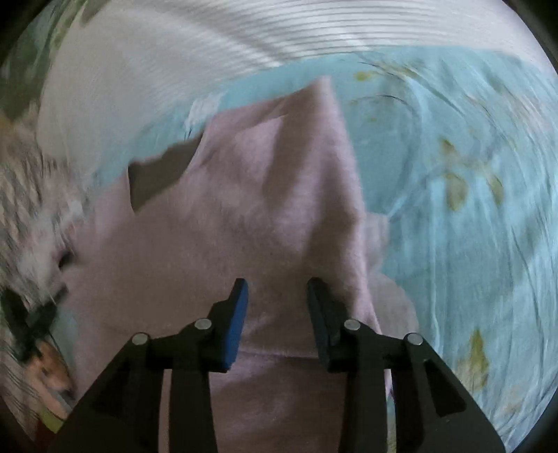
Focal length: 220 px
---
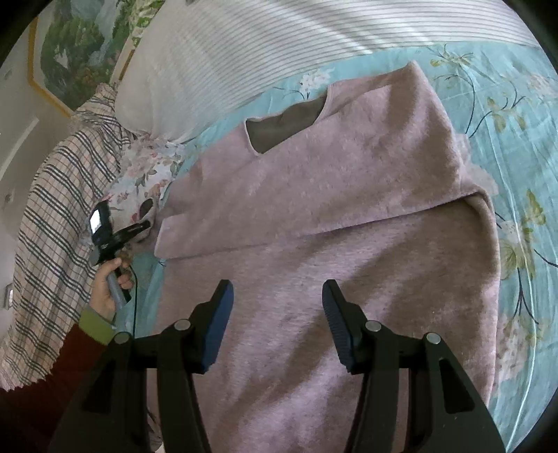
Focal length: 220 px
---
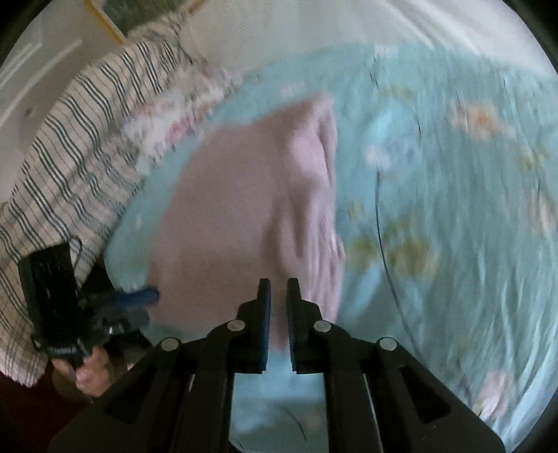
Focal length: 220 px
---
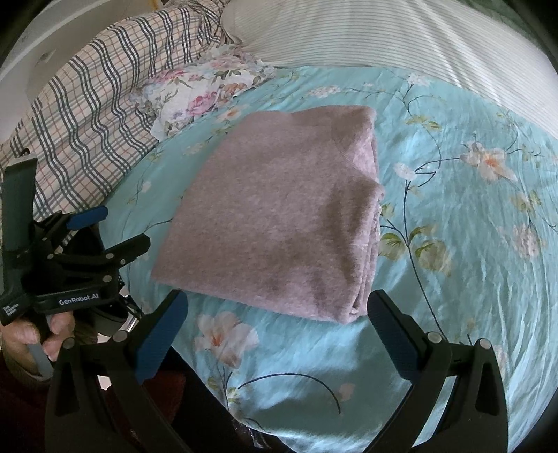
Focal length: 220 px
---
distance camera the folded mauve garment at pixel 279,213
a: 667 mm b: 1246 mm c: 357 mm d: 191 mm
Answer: d: 191 mm
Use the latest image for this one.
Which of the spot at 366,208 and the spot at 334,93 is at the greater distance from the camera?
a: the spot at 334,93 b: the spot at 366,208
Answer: a: the spot at 334,93
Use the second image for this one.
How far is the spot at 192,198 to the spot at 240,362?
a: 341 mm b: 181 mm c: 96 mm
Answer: a: 341 mm
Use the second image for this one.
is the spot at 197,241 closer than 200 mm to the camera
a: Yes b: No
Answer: b: No
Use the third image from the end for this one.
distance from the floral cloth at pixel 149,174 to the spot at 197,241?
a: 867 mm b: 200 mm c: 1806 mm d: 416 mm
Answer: d: 416 mm
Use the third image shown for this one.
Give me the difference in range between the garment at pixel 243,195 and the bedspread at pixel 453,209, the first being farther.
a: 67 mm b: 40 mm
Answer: a: 67 mm
